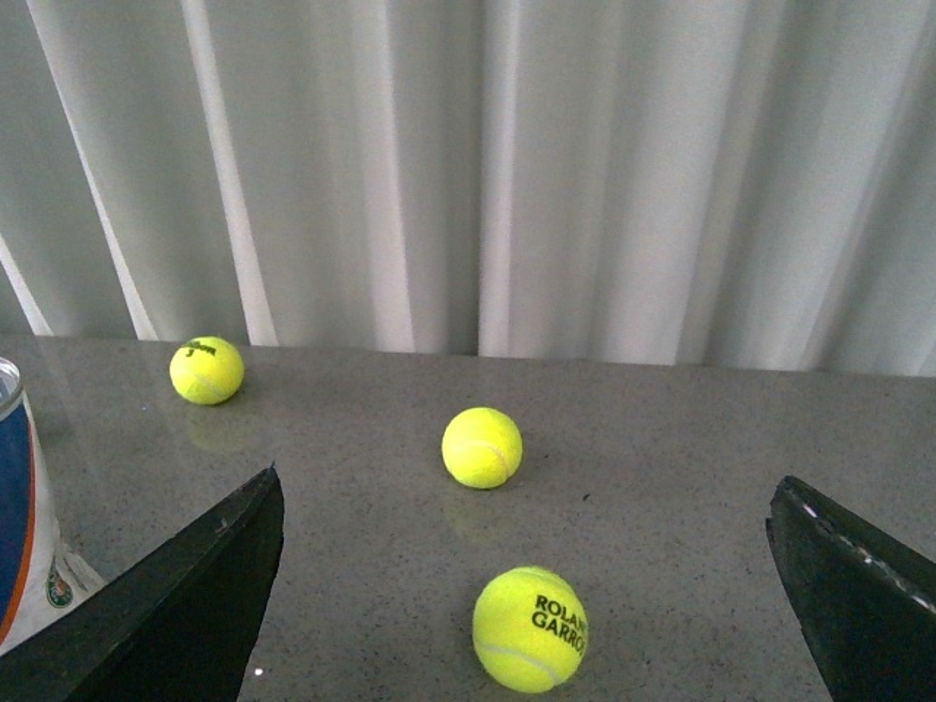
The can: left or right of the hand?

I'd say left.

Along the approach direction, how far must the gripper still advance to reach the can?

Approximately 86 millimetres.

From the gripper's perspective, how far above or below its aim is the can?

Around 130 millimetres down, I think.

